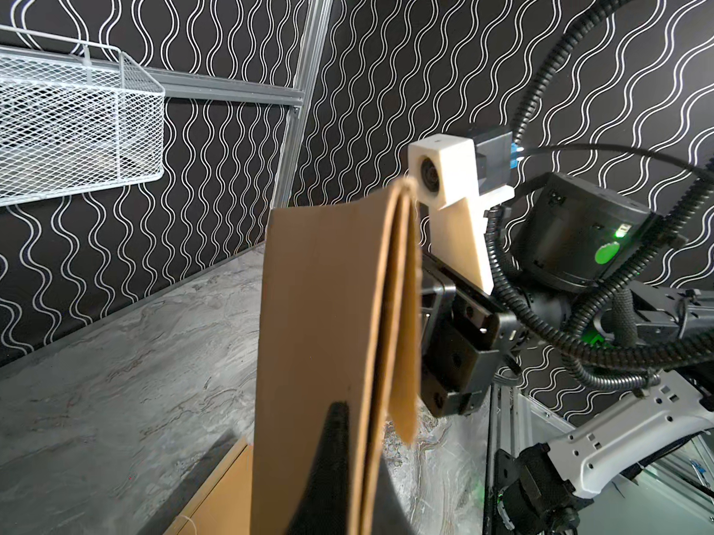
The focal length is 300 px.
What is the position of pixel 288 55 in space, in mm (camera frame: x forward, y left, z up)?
(681, 160, 468)

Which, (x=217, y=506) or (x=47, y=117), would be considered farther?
(x=217, y=506)

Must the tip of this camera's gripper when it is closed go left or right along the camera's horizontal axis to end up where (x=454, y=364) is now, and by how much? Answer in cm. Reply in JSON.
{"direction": "right", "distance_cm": 5.9}

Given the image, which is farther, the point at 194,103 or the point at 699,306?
the point at 194,103

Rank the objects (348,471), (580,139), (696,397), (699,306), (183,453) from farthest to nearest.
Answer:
(580,139)
(183,453)
(696,397)
(699,306)
(348,471)

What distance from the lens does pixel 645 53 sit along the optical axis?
457 mm

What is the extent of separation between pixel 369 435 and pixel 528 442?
2.463ft

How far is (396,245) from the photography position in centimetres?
8.1

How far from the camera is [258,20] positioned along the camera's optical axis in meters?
0.569

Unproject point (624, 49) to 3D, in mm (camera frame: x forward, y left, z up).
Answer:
(466, -427, 326)

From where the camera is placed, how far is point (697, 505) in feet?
2.199

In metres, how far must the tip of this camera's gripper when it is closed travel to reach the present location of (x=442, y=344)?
0.106

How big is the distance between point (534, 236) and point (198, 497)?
46.3 cm

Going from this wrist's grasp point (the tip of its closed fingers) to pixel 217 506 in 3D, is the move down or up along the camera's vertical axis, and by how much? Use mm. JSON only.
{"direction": "down", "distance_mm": 243}

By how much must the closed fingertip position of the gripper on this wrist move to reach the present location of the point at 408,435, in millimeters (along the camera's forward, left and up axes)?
(16, -20, -12)

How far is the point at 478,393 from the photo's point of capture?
18.5cm

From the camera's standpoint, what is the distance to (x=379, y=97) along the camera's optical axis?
68.1cm

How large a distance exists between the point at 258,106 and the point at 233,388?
22.26 inches

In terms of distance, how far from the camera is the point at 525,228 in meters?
0.217

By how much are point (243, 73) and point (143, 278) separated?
44.6 centimetres

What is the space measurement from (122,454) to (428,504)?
0.452 meters

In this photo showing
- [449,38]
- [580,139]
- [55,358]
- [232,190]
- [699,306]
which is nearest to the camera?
[699,306]

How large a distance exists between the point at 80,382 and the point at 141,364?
76 mm

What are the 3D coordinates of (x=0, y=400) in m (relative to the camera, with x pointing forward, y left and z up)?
(0.406, 0.481, -0.168)

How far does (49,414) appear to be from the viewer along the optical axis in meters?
0.414

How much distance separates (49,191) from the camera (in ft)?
0.971
